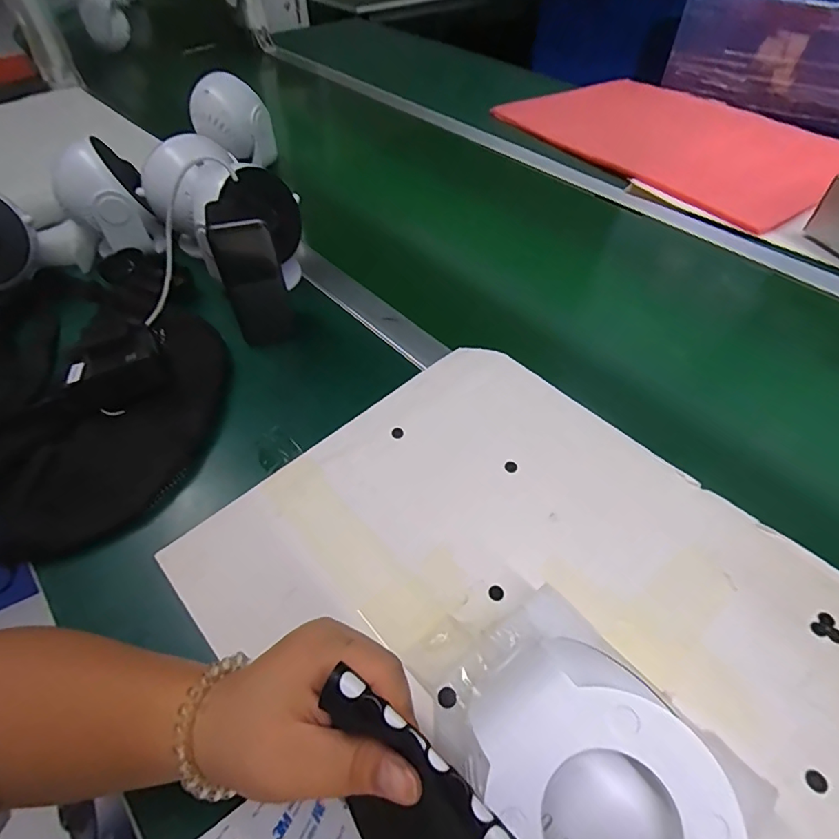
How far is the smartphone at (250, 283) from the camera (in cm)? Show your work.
Opposite edges: (235, 222), (274, 344)
Physical size across the line of sight ≈ 12.0 cm
Apparent size = √((274 − 235)² + (344 − 222)²) = 128 px
Focal length ≈ 490 px
Distance = focal length × physical size ÷ apparent size = 490 × 12.0 ÷ 128 = 45.9 cm
